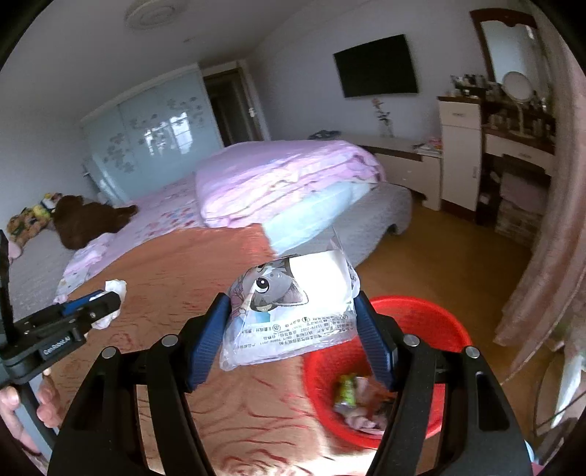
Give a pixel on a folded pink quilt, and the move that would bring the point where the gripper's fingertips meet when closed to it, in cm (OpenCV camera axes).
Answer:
[282, 179], offset (-3.5, -28.3, 75.5)

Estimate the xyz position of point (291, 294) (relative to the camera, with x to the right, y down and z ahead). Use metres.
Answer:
(0.000, 0.024, 0.103)

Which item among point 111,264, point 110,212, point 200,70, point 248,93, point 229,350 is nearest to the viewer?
point 229,350

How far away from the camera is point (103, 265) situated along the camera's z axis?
856mm

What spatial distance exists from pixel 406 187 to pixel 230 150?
5.062 feet

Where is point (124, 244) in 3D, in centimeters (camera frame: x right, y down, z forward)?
(-91.6, 1.9, 99.9)

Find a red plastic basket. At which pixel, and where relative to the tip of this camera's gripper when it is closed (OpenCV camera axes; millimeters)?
(421, 315), offset (179, 65, 131)

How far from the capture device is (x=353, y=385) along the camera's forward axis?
0.28 m

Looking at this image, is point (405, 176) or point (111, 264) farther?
point (405, 176)

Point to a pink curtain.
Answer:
(546, 220)

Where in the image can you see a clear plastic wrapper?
(293, 311)

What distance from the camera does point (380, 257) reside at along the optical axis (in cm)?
111.7

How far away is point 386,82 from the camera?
142.9 centimetres

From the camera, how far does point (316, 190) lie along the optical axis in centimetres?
94.9

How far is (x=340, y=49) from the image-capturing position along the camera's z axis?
63.32 inches

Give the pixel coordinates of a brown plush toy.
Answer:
(88, 220)

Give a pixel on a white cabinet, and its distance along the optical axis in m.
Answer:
[458, 154], 0.982 m

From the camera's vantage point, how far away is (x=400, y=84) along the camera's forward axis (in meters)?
1.33

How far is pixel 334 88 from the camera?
204.4 cm

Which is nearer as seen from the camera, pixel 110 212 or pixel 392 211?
pixel 392 211

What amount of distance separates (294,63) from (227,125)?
5.898 ft

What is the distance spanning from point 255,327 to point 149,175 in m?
3.86

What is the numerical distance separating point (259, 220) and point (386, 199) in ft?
2.11
